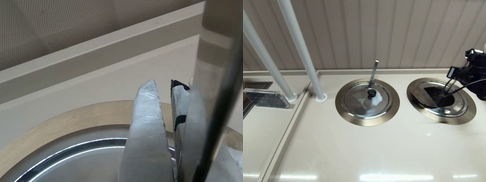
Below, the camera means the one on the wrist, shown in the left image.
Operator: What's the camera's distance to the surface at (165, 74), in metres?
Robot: 0.243 metres
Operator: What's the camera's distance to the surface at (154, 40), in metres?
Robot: 0.251 metres
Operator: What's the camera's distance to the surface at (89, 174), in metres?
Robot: 0.200 metres
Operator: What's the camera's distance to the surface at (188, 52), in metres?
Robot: 0.253 metres
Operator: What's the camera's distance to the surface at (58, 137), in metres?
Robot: 0.219 metres
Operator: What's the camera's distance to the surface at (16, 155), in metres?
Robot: 0.215 metres
